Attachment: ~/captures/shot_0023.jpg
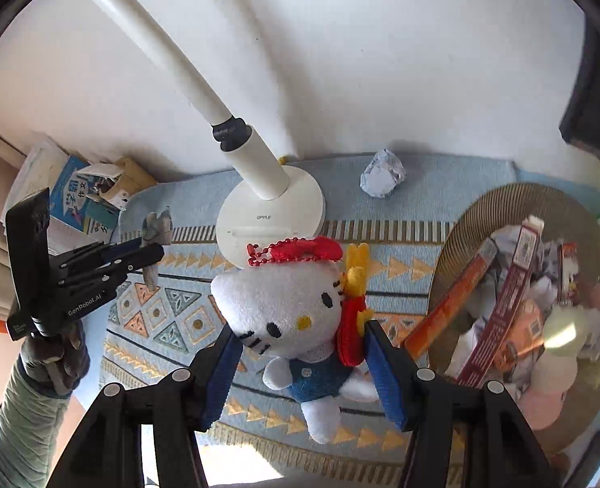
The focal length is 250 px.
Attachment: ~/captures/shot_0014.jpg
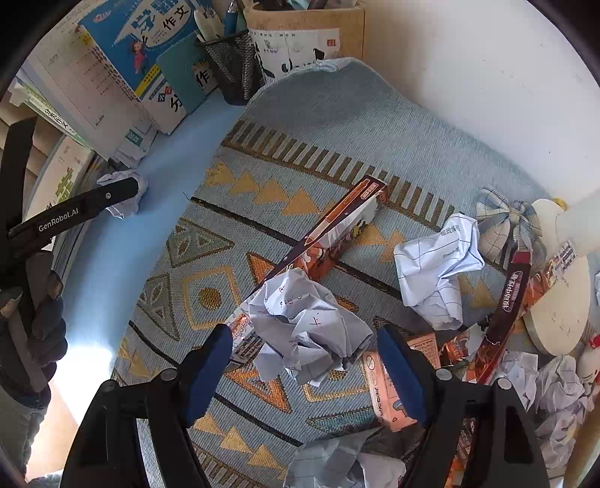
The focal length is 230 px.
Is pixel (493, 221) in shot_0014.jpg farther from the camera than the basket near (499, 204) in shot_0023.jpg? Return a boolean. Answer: False
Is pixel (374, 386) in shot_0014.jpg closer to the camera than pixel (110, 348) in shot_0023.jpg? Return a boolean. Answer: True
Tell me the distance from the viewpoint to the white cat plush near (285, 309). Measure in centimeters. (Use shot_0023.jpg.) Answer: ~9.7 centimetres.
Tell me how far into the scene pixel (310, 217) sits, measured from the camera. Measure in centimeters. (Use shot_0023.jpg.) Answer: ~28.9 centimetres.
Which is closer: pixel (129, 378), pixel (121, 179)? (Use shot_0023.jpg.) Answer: Pixel (129, 378).
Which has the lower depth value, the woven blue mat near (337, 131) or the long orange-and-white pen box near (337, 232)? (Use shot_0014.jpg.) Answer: The long orange-and-white pen box.
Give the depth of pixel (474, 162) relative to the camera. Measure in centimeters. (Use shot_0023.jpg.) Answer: ~26.0 centimetres.
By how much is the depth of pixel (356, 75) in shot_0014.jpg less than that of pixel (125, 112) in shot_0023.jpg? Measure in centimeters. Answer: 9.3 centimetres.
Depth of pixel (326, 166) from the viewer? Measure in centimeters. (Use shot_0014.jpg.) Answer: ~15.4 centimetres.
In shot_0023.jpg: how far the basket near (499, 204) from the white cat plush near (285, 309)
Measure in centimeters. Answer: ~23.5 centimetres.
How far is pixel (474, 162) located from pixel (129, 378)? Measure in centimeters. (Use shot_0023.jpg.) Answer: ~60.3 centimetres.
